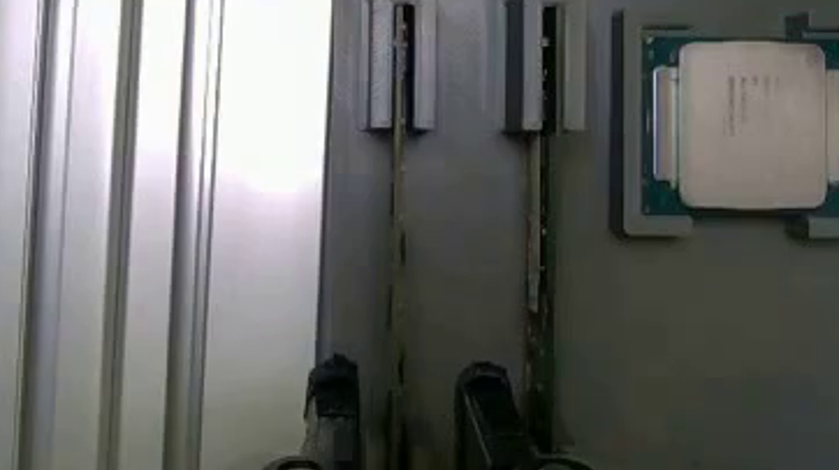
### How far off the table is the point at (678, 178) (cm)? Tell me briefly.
Its height is 2.0 centimetres.

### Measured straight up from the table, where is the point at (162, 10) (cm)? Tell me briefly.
It's 0.0 centimetres up.

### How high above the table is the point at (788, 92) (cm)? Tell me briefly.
Its height is 2.0 centimetres.

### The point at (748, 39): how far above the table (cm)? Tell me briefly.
Its height is 1.5 centimetres.

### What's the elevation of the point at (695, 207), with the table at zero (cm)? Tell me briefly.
It's 1.9 centimetres up.

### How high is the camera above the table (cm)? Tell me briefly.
The camera is at 24.4 centimetres.

